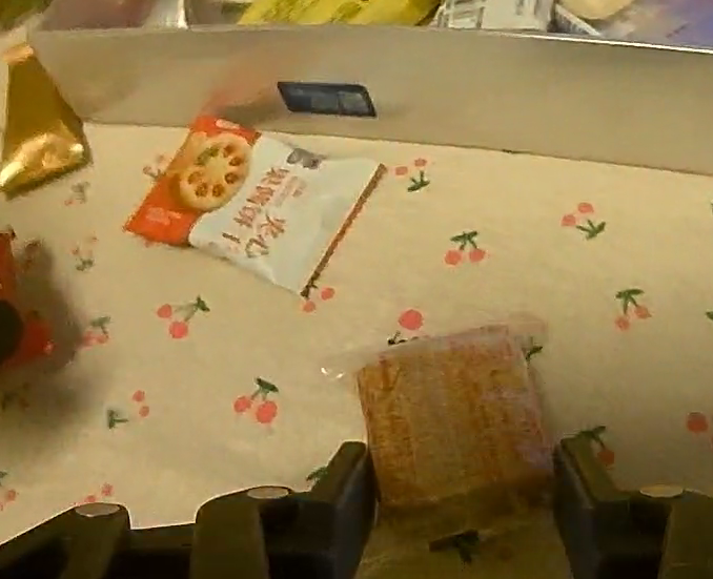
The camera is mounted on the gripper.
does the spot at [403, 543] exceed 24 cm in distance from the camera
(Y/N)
N
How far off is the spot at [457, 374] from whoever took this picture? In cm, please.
About 14.3 cm
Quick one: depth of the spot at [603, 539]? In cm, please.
About 9.2 cm
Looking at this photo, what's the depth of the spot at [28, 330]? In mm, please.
About 218 mm
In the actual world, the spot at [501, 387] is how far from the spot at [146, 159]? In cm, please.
About 19.0 cm
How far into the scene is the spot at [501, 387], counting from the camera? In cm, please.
About 13.9 cm
